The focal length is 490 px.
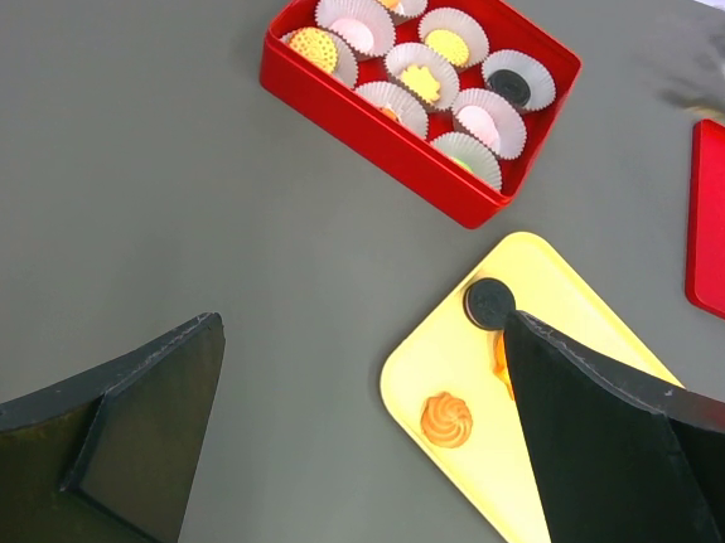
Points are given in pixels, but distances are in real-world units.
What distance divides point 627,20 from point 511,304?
1.464 ft

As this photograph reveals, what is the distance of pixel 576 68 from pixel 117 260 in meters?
0.45

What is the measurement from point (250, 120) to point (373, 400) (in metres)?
0.26

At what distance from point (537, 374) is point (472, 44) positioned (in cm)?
46.8

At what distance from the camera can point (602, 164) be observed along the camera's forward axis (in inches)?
20.78

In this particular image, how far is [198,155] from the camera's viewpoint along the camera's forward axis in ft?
1.32

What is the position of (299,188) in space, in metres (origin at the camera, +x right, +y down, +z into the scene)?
(-0.054, -0.071, 0.420)

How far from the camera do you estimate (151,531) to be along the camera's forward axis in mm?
103

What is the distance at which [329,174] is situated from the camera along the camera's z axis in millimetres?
431

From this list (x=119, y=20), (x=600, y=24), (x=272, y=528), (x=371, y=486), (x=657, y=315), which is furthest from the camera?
(x=600, y=24)

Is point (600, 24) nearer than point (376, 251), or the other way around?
point (376, 251)

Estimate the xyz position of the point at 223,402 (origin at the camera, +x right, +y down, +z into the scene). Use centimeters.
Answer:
(-10.0, 9.4, 35.4)

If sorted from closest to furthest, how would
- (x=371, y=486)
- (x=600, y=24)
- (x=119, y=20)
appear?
(x=371, y=486) → (x=119, y=20) → (x=600, y=24)

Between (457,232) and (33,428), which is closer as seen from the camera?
(33,428)

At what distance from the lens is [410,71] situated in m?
0.47

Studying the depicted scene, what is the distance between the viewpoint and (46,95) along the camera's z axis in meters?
0.38

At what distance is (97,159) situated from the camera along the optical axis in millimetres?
379

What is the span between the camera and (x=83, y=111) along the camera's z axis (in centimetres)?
38.7

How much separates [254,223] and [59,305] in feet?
0.49

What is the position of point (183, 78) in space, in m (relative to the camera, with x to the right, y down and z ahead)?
(-0.155, -0.167, 0.420)

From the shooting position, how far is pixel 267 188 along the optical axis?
16.21 inches

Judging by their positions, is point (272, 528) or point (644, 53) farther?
point (644, 53)

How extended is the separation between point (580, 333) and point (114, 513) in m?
0.44
